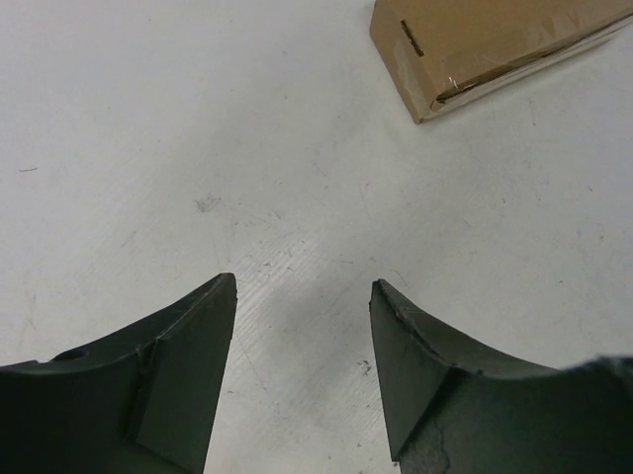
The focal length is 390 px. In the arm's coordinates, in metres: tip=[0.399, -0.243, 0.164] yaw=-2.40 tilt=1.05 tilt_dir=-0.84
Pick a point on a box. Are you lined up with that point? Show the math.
Box: pixel (449, 51)
Where the gripper would land if lowered vertically: (307, 295)
Gap right in the image ≈ 0.098 m
Gap up in the image ≈ 0.168 m
Image right, in the arm's axes = (cos(yaw), sin(yaw)) = (cos(-2.40), sin(-2.40)) = (-0.737, -0.675)
Image up, in the arm's axes = (-sin(yaw), cos(yaw)) = (0.675, -0.737)
Move = gap right * image right + gap up * image up = 0.098 * (-0.737, -0.675) + 0.168 * (0.675, -0.737) = (0.041, -0.190) m
Goal = tip + move = (0.399, -0.243) + (0.041, -0.190) = (0.440, -0.433) m
Length of the move = sqrt(0.041^2 + (-0.190)^2) = 0.194 m
Lined up (within 0.02 m)? 0.194 >= 0.02, so no
